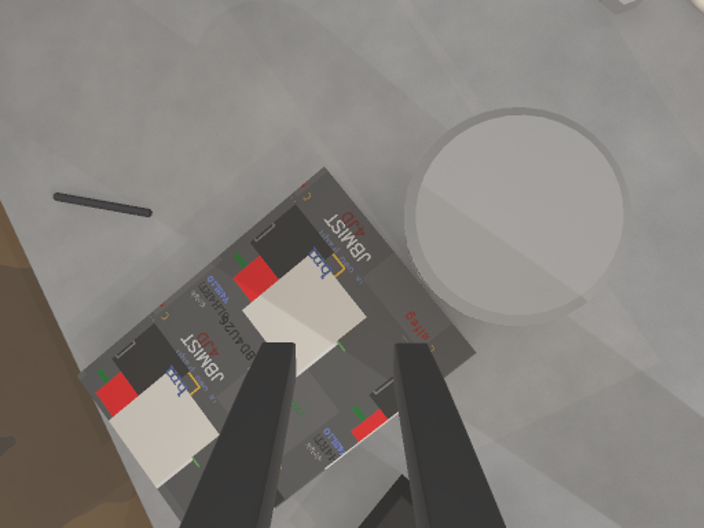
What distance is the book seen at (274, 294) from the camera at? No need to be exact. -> roughly 26 cm
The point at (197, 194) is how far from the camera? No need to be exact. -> roughly 29 cm
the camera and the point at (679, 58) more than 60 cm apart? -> no
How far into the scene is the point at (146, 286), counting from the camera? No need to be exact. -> roughly 29 cm
